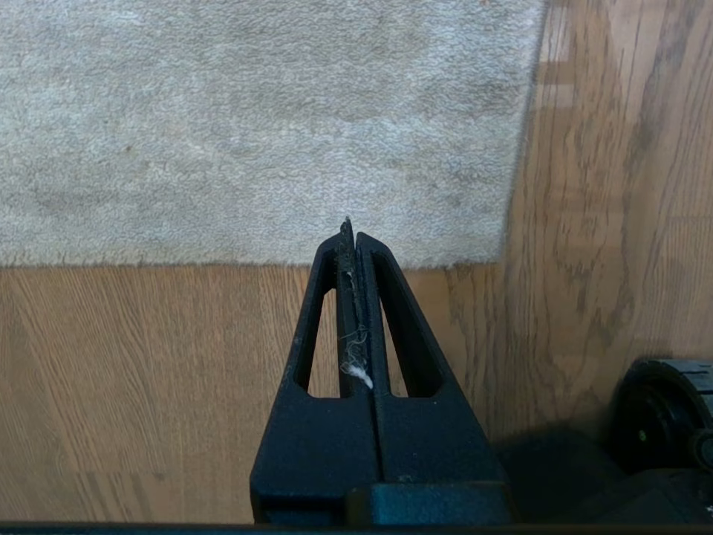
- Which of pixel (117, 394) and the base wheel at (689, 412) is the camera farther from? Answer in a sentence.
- Of pixel (117, 394) and the base wheel at (689, 412), the more distant from the viewpoint is pixel (117, 394).
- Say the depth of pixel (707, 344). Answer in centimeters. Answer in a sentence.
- Along the camera's viewing axis, pixel (707, 344) is 53.6 centimeters out.
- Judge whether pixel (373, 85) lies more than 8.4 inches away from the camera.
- yep
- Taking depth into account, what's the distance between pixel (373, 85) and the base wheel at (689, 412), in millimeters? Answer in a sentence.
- A straight line from pixel (373, 85) to the base wheel at (689, 412) would be 398 millimeters long.
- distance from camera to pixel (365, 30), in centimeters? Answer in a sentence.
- Pixel (365, 30) has a depth from the camera of 38.9 centimeters.
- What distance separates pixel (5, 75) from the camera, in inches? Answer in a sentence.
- The camera is separated from pixel (5, 75) by 15.1 inches.
